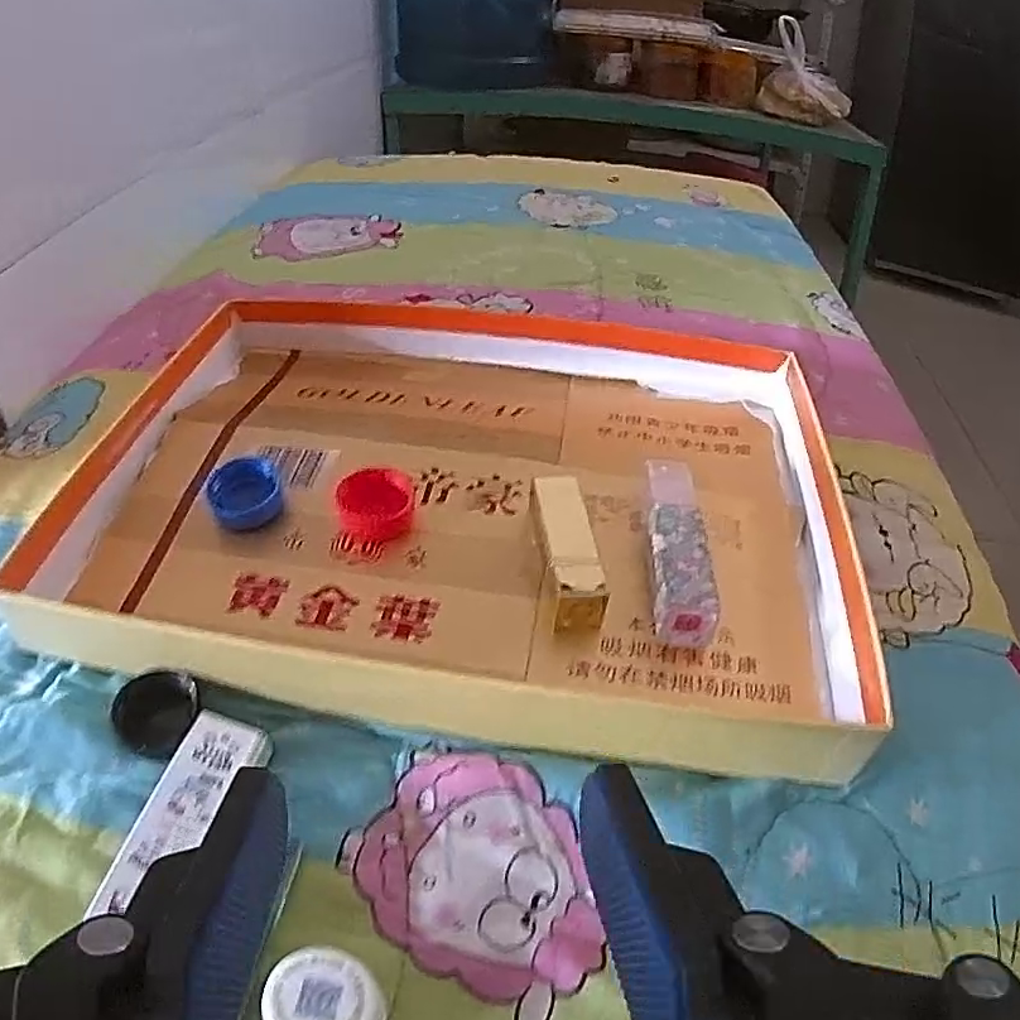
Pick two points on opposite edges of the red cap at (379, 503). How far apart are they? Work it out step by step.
True size ≈ 3.0 cm
Opposite edges: (336, 509), (414, 500)
Size in pixels = √((414 − 336)² + (509 − 500)²) = 79 px
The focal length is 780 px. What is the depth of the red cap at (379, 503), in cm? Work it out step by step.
Depth = focal length × true size / size in pixels = 780 × 3.0 / 79 = 29.6 cm
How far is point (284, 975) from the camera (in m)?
0.171
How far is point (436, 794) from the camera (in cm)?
21.9
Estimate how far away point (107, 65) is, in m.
0.390
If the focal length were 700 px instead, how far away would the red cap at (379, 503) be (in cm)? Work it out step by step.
Depth = focal length × true size / size in pixels = 700 × 3.0 / 79 = 26.6 cm
